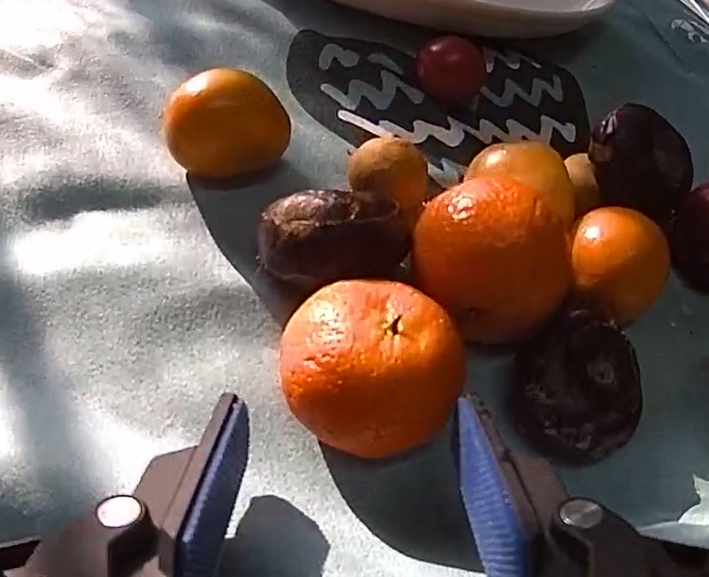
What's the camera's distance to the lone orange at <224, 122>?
Looks like 0.166 m.
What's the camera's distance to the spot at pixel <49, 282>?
Looks like 0.151 m.
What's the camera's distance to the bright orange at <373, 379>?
Looks like 0.120 m.
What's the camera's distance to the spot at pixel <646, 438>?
Looks like 0.155 m.
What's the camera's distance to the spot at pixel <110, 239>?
Looks like 0.164 m.
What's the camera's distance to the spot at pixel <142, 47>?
Looks like 0.220 m.
